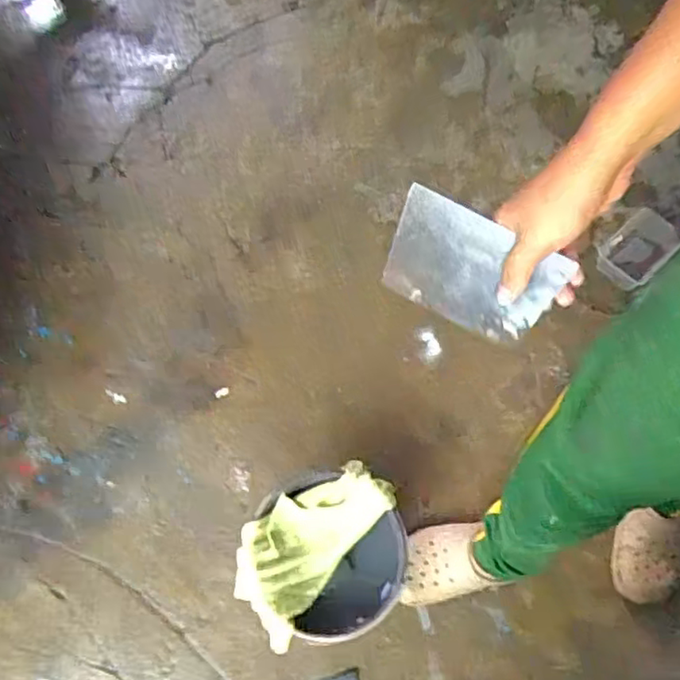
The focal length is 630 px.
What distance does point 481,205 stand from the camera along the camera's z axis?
153.4 centimetres

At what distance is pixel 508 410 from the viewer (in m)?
1.26

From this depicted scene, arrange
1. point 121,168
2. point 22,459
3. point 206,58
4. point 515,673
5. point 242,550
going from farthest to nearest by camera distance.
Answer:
point 206,58 > point 121,168 > point 22,459 > point 515,673 > point 242,550

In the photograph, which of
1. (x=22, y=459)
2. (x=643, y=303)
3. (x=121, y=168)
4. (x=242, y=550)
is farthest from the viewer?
(x=121, y=168)

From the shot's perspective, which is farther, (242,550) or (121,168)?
(121,168)

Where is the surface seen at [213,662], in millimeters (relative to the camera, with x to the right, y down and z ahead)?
(-214, 545, 1071)

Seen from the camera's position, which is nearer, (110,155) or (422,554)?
(422,554)

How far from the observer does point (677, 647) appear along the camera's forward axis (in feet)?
3.53

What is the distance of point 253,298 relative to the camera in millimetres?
1364

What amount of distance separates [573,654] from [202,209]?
116.2 centimetres

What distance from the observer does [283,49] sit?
1.71 m

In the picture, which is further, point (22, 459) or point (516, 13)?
point (516, 13)

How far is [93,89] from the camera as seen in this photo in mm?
1637

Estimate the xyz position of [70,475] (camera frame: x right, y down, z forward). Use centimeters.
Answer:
(-51.1, 25.7, 120.3)

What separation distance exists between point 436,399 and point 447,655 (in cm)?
46.5

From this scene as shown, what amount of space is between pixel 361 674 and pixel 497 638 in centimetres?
24.5

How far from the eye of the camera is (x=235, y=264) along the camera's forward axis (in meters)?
1.39

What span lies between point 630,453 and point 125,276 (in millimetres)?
1107

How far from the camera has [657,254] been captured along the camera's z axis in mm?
1336

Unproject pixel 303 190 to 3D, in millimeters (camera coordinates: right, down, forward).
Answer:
(-84, -339, 1436)

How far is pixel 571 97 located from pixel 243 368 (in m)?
1.06

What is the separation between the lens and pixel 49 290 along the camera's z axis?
135.6 centimetres

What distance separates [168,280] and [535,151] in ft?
3.03
